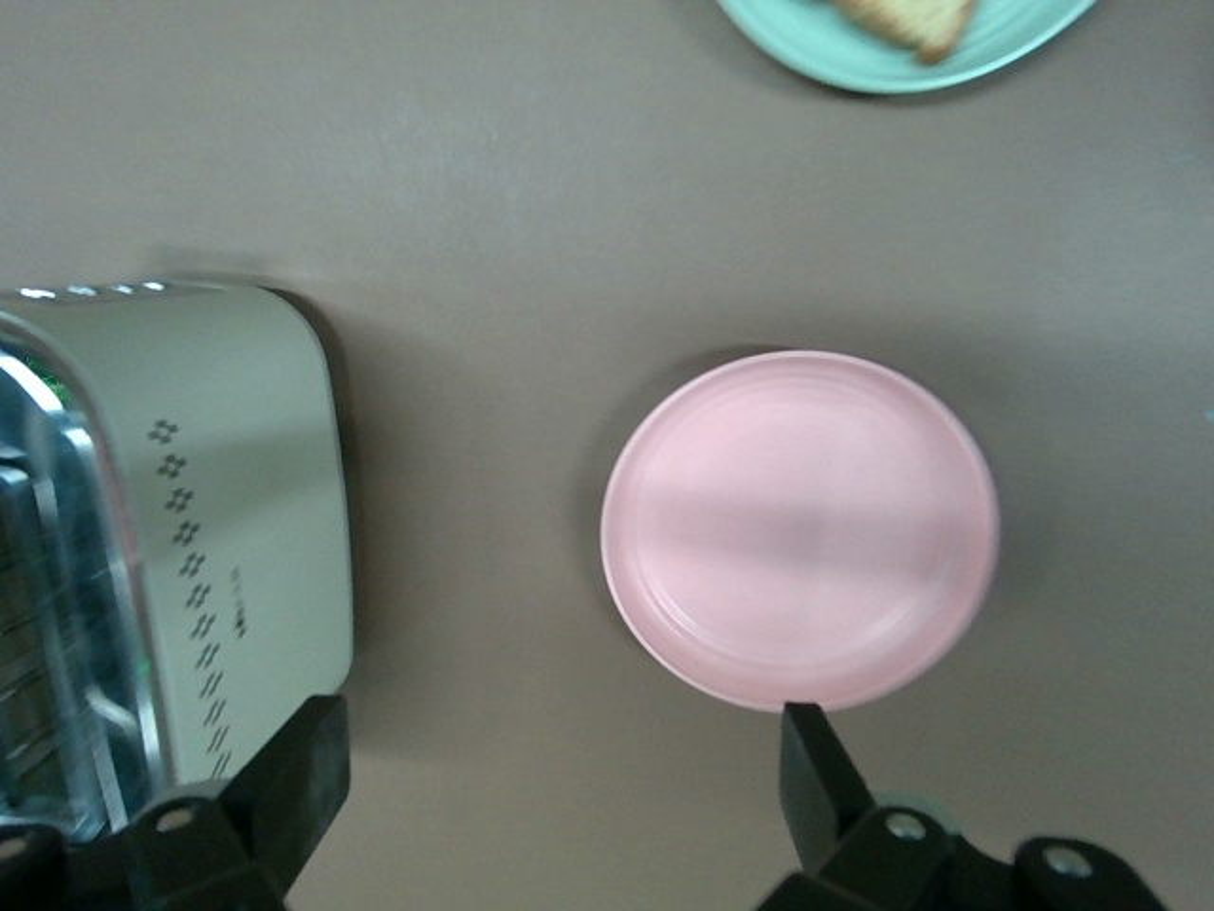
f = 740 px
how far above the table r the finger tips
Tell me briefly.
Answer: The drop is 24.4 cm.
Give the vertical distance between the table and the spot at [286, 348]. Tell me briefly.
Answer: Its height is 4.6 cm.
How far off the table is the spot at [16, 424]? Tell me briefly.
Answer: It's 17.6 cm up.
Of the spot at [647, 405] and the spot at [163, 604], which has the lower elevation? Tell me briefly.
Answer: It's the spot at [647, 405].
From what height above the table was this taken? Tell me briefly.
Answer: It's 38.3 cm up.
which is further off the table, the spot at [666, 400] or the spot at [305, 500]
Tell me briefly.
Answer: It's the spot at [305, 500].
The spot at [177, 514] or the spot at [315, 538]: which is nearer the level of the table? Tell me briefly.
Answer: The spot at [315, 538] is lower.
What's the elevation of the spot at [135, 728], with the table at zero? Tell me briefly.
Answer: It's 17.6 cm up.
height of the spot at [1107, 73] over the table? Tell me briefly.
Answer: Its height is 0.0 cm.
